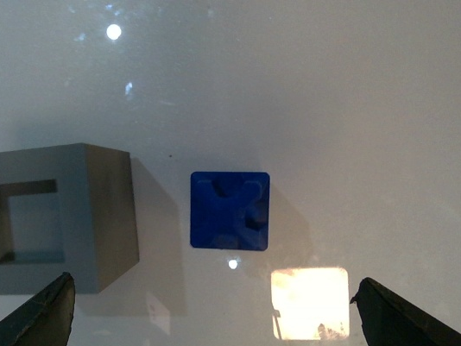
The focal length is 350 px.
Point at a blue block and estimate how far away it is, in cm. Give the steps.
Position in the image: (230, 211)
Edges: (190, 211), (268, 211)
Span in the image = 268 - 190 = 78 px
Physical span ≈ 4.2 cm
Distance from the camera = focal length × physical span / span in the image = 350 × 4.2 / 78 = 18.8 cm
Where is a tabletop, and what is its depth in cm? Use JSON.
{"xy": [325, 103], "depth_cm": 24.5}
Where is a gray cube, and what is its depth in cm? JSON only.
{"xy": [45, 220], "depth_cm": 22.0}
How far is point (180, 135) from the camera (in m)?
0.266
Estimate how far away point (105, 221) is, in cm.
21.9
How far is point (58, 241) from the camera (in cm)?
21.7
